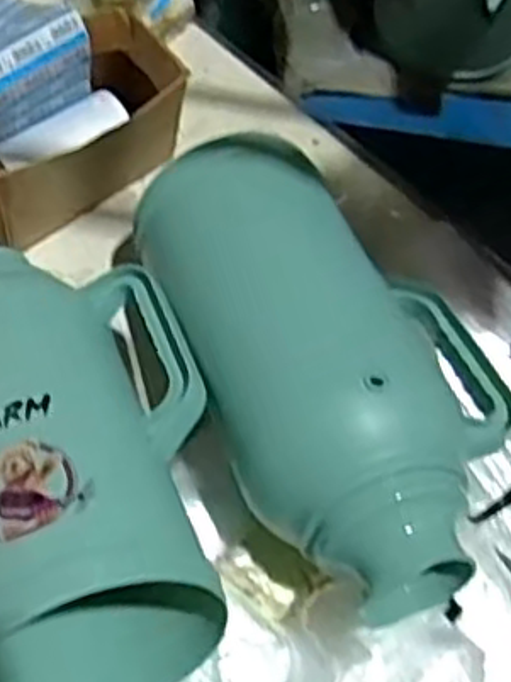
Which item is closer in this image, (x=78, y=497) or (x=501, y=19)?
(x=78, y=497)

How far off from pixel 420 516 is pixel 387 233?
342 millimetres

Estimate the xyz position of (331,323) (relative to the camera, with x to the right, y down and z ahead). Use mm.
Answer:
(48, -12, 646)

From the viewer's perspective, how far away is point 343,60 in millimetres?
977

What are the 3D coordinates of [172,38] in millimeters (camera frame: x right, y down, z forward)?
(-81, -290, 927)

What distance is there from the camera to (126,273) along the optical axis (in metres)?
0.712

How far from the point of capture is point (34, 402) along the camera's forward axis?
597 mm

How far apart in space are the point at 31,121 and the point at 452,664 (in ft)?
1.780

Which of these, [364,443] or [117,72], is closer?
[364,443]

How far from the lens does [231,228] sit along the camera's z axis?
0.674m

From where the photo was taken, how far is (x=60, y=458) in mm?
568

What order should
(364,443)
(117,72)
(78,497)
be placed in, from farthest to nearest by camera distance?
(117,72) → (364,443) → (78,497)

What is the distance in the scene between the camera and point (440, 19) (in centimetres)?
89.6

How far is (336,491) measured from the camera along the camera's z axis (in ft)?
2.004

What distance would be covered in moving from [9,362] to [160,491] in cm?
13.0

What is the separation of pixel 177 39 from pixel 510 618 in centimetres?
59.0

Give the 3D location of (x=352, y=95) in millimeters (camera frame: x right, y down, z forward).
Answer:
(92, -241, 970)

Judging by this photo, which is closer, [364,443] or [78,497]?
[78,497]

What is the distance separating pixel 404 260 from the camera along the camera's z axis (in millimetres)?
863

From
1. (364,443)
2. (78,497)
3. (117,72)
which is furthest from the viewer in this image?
(117,72)

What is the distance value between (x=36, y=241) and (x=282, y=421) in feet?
1.055

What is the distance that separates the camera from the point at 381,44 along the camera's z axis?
3.200 ft
